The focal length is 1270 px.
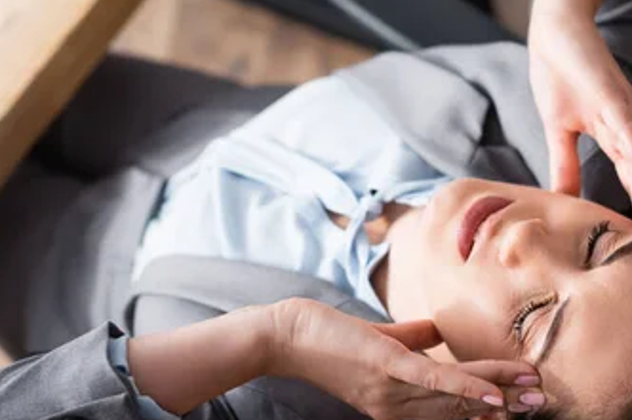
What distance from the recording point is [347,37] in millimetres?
2075

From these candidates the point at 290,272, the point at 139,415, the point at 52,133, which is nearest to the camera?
the point at 139,415

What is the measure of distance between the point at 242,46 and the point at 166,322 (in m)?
1.12

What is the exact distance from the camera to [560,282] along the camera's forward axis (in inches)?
38.7

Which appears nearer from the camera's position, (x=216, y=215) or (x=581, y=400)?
(x=581, y=400)

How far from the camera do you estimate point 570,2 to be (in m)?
1.08

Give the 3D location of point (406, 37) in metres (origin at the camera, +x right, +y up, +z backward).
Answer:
(0.09, 0.17, -1.21)

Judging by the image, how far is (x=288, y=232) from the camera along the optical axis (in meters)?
1.16

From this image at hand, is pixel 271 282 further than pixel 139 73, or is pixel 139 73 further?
pixel 139 73

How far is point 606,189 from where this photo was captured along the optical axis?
1.09 meters

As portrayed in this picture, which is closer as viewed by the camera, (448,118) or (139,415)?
(139,415)

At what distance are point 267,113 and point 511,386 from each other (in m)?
0.45

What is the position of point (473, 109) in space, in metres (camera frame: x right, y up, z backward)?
(0.14, 0.09, -1.17)

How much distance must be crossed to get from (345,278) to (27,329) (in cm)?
35

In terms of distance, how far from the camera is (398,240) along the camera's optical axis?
3.61ft

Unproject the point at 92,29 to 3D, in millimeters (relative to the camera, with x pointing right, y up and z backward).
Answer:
(-193, 156, -1097)

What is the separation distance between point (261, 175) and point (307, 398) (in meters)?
0.27

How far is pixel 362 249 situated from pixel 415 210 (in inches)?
2.4

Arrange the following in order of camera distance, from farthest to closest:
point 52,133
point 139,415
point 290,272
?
1. point 52,133
2. point 290,272
3. point 139,415

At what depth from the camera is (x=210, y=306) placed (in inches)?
42.8

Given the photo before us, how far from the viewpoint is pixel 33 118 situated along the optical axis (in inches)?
42.1

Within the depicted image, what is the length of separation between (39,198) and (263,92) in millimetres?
264

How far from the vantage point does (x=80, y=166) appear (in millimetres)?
1388
